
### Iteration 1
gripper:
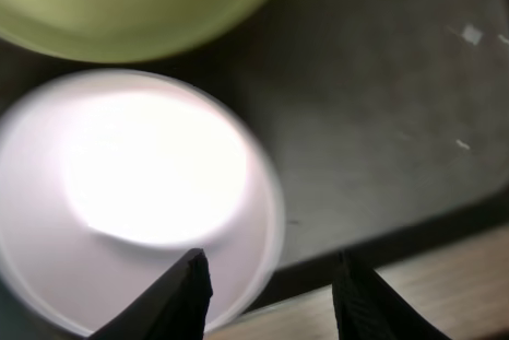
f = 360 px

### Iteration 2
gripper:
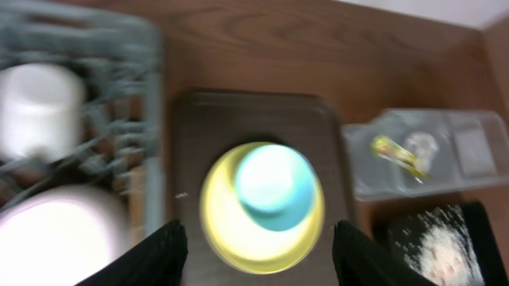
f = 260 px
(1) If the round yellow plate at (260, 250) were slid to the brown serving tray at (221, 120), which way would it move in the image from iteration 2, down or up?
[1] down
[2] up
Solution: 2
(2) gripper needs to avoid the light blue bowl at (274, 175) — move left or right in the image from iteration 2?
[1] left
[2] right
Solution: 1
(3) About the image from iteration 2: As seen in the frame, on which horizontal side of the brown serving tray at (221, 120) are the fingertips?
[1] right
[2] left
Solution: 1
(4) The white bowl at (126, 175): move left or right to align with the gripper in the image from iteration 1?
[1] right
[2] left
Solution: 1
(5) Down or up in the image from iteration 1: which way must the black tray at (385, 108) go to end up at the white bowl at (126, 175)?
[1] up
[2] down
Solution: 2
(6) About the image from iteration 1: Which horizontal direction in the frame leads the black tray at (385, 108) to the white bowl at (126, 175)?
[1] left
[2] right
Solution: 1
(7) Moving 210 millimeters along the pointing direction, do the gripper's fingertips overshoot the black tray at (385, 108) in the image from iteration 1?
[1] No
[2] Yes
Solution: 2
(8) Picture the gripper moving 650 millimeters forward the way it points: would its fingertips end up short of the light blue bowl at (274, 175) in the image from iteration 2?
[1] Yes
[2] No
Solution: 2
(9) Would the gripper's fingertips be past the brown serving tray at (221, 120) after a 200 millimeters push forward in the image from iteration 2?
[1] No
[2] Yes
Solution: 1
